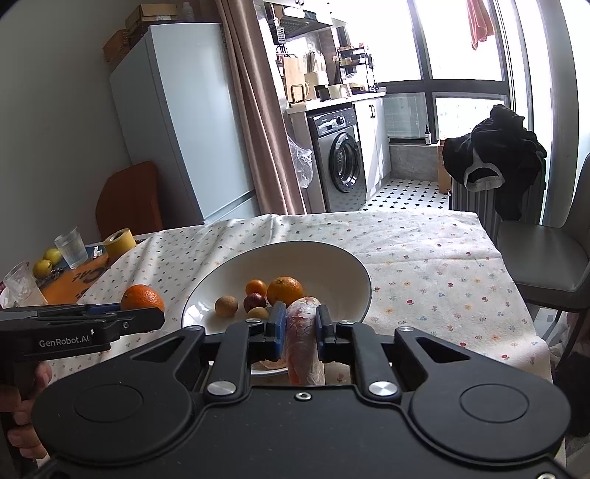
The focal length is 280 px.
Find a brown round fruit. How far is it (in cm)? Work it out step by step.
Pixel: (226, 306)
Edges: (214, 306), (238, 306)
Apparent span = 238 − 214 = 24 px
Real span ≈ 2.8 cm
Distance from the camera = focal length × real span ÷ apparent span = 280 × 2.8 ÷ 24 = 32.7 cm
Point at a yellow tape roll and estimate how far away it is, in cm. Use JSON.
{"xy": [119, 243], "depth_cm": 53.5}
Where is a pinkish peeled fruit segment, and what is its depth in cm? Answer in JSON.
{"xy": [303, 332], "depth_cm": 11.7}
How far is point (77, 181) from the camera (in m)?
0.999
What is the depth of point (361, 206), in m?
2.182
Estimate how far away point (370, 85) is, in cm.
228.1
